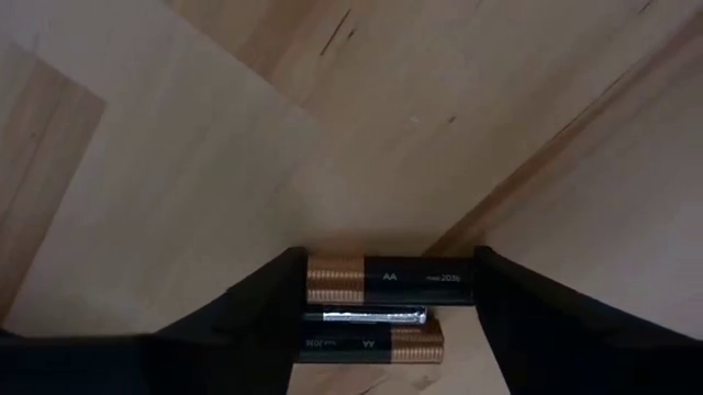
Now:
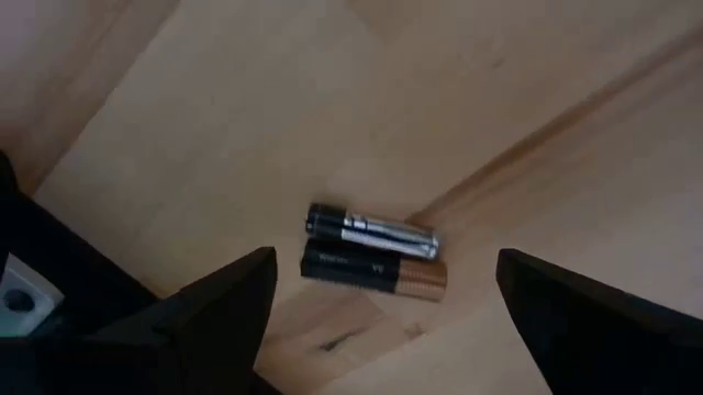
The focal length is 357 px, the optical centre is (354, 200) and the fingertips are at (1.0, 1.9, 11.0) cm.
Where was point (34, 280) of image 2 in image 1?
out of view
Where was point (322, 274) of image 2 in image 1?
[313, 359]
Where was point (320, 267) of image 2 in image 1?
[309, 352]
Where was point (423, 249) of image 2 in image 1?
[413, 316]
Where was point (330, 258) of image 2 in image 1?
[316, 343]
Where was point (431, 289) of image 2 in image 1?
[427, 352]
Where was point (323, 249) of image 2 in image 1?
[307, 334]
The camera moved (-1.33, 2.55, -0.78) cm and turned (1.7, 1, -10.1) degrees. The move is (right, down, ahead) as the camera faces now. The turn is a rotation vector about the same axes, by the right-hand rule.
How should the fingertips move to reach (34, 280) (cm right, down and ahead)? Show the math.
In image 1: out of view, so can't triangulate
Depth ≈ 11.7 cm
Right of the camera = (x − centre x) × depth ÷ focal length = (34 − 354) × 11.7 ÷ 357 = -10.5 cm
Down from the camera = (y − centre y) × depth ÷ focal length = (280 − 200) × 11.7 ÷ 357 = 2.6 cm
Offset = (right, down, depth) − fingertips = (-10.5, 2.6, 11.7) − (1.0, 1.9, 11.0) = (-11.5, 0.7, 0.7) cm
If I closed now, would that point be between the fingertips? no
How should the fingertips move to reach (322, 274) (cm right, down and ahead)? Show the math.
In image 1: (313, 359)
Lens distortion: small
Corrected for the turn = (313, 359) rotated by (-1.7, -1, 10.1) degrees = (277, 362)
Parallax in y = 362 − 274 = 88 px
Pixels from centre = 362 − 200 = 162 px
Depth = (focal length × move down − pixels from centre × move ahead) ÷ parallax = (357 × 2.55 − 162 × (-0.78)) ÷ 88 = (910.35 − (-126.36)) ÷ 88 = 1036.71 ÷ 88 = 11.8 cm
Right of the camera = (x − centre x) × depth ÷ focal length = (322 − 354) × 11.8 ÷ 357 = -1.1 cm
Down from the camera = (y − centre y) × depth ÷ focal length = (274 − 200) × 11.8 ÷ 357 = 2.4 cm
Offset = (right, down, depth) − fingertips = (-1.1, 2.4, 11.8) − (1.0, 1.9, 11.0) = (-2.1, 0.5, 0.8) cm
If I closed now, would that point be between the fingertips? maybe
